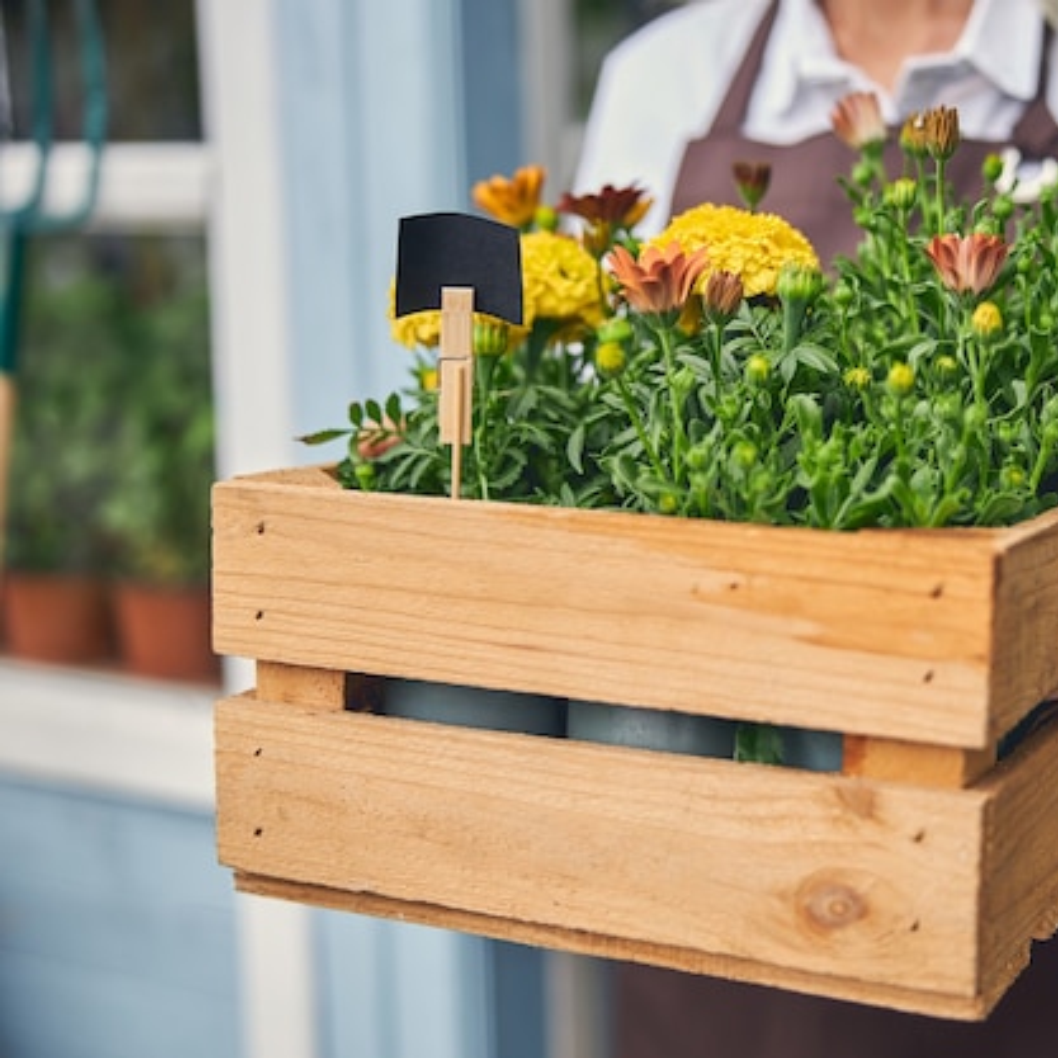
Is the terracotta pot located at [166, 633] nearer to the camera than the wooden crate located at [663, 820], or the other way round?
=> wooden crate
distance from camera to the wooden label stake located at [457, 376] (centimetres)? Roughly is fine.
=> 113
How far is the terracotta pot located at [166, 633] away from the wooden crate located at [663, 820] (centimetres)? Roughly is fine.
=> 116
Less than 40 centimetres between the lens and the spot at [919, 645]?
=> Nope.
